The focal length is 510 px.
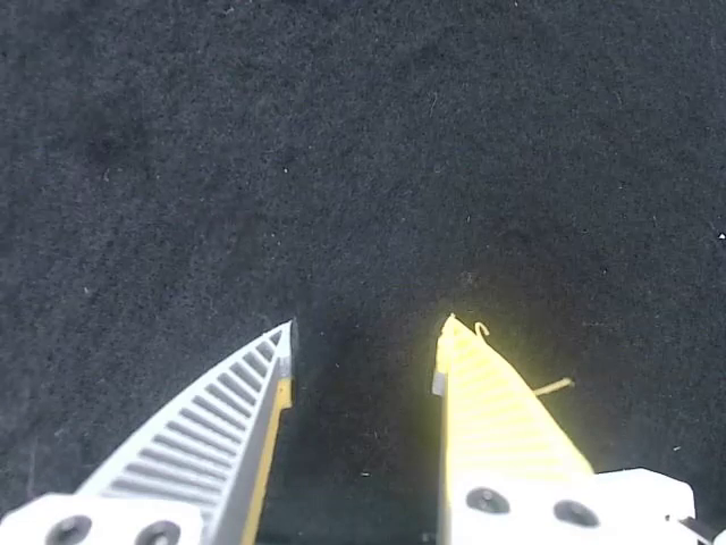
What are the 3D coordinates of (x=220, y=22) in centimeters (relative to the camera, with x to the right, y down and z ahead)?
(-4.0, -7.4, 15.9)

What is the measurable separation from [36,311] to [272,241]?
0.213 feet

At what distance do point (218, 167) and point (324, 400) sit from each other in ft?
0.246

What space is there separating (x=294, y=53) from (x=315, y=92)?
0.014 meters

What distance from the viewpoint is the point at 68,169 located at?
144mm

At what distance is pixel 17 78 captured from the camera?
5.70 inches

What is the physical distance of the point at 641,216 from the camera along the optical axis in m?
0.182

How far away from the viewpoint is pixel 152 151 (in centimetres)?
14.9

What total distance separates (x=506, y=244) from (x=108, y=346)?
0.123 meters

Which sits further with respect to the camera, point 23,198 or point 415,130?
point 415,130

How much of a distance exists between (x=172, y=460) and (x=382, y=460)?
0.266ft

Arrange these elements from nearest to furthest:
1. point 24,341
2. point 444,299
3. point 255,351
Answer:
point 255,351 → point 24,341 → point 444,299

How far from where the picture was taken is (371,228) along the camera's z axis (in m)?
0.160

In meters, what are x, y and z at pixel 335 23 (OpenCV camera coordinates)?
(-0.005, -0.078, 0.167)

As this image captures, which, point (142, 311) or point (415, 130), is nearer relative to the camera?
point (142, 311)

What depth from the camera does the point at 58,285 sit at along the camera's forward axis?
140 mm

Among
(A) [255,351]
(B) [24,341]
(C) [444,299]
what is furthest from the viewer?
(C) [444,299]

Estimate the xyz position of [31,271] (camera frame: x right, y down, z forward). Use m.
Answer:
(-0.085, 0.002, 0.139)

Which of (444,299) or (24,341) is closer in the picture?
(24,341)

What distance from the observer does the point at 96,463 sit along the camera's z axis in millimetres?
136

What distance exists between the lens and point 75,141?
5.73 inches

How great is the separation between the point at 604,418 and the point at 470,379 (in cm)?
8.9

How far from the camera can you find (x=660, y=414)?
0.172m
